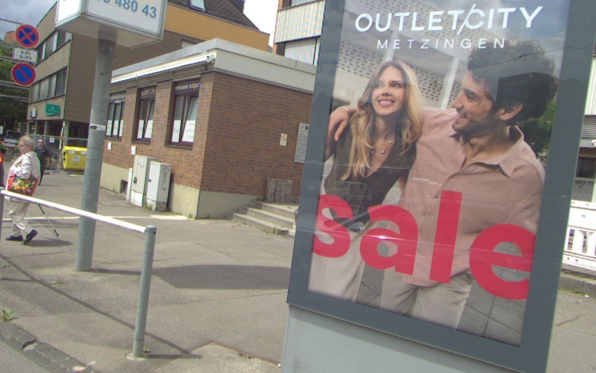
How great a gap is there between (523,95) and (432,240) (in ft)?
2.70

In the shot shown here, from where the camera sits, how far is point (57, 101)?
29.2 m

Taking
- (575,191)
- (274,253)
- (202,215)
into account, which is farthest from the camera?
(202,215)

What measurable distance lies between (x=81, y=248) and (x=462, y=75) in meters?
6.25

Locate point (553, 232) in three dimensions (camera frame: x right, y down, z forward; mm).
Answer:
(1200, 206, 2396)

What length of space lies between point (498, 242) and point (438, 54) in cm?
100

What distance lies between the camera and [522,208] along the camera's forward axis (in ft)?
8.10

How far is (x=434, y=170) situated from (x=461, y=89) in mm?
428

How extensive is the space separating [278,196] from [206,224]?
2503 millimetres

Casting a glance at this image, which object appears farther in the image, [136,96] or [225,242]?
[136,96]

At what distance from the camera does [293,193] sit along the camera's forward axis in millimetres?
13413

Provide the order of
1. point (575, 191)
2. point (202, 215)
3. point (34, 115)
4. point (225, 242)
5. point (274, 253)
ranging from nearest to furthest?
1. point (575, 191)
2. point (274, 253)
3. point (225, 242)
4. point (202, 215)
5. point (34, 115)

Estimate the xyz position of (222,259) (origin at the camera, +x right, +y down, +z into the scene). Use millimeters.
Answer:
(-1145, 1067, 7296)

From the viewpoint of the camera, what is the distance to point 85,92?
2767 centimetres

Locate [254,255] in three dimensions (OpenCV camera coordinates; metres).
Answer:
(-0.71, 1.08, 7.84)

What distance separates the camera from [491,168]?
2539mm

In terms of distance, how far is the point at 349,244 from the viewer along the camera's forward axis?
2.83 metres

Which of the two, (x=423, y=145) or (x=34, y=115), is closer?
(x=423, y=145)

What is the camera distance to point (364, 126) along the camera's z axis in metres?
2.84

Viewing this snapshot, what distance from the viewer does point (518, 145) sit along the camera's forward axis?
2.48 metres

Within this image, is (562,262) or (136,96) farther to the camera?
(136,96)

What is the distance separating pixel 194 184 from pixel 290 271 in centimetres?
581

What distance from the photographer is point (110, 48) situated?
222 inches
